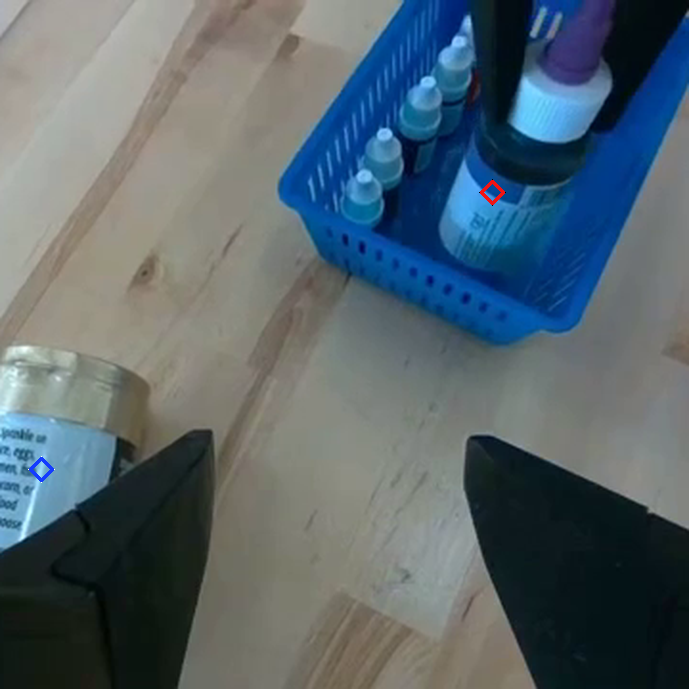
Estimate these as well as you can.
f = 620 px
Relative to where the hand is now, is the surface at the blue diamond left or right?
left
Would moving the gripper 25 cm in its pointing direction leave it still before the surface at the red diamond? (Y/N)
N.
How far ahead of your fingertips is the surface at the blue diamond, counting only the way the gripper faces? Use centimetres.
7.0
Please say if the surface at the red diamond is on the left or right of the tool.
right
